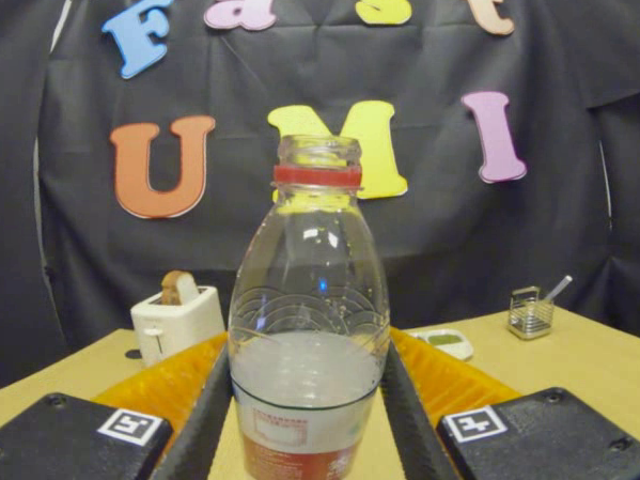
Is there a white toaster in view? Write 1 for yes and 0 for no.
1

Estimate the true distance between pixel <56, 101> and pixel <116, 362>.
35.1 inches

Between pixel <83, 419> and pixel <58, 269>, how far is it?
41.7 inches

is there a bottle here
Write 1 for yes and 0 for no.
1

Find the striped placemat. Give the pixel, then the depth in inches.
Not in the image

